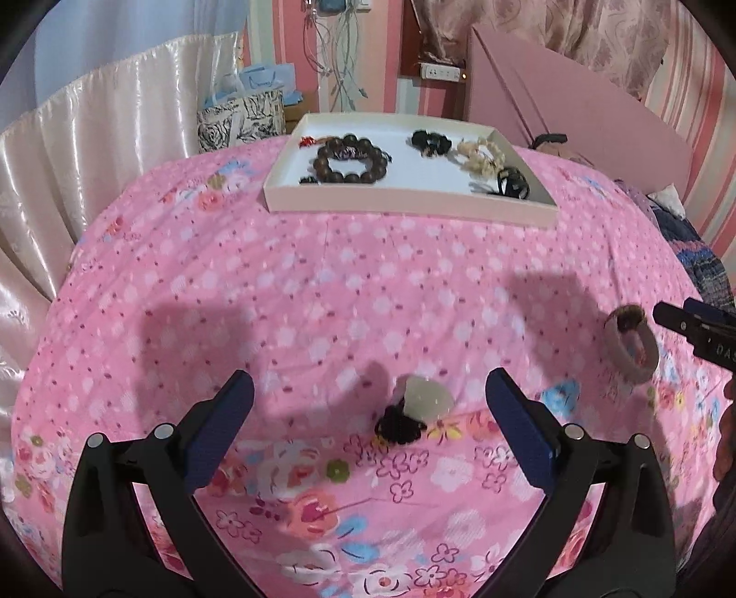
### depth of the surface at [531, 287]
I'd estimate 23.2 cm.

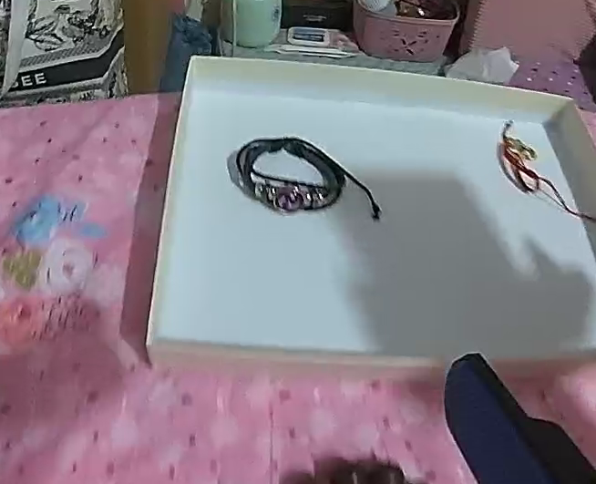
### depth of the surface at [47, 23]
I'd estimate 55.0 cm.

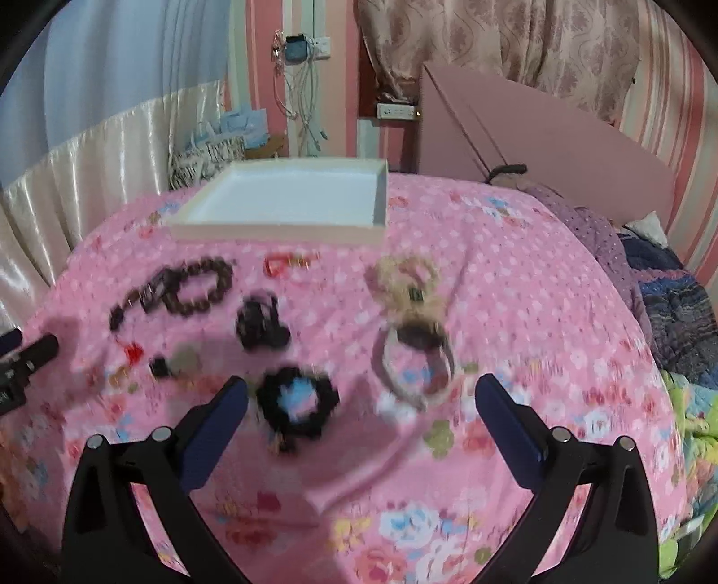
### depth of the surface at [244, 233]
I'd estimate 34.4 cm.

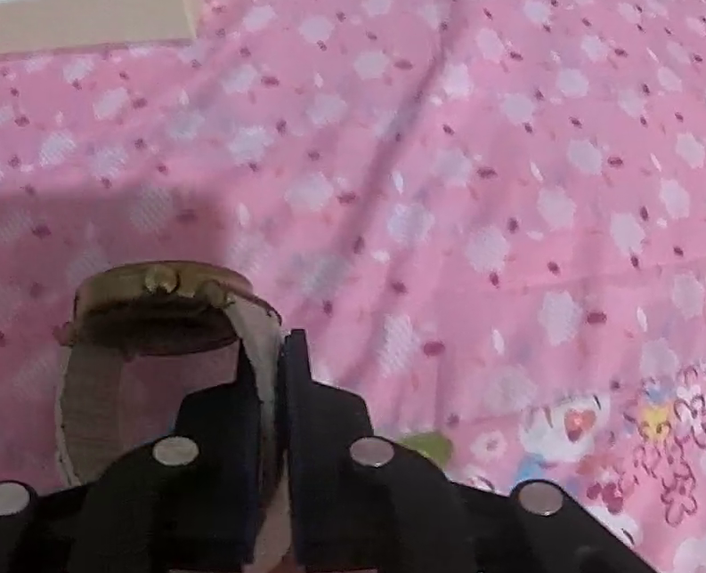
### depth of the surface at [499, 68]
I'd estimate 20.0 cm.

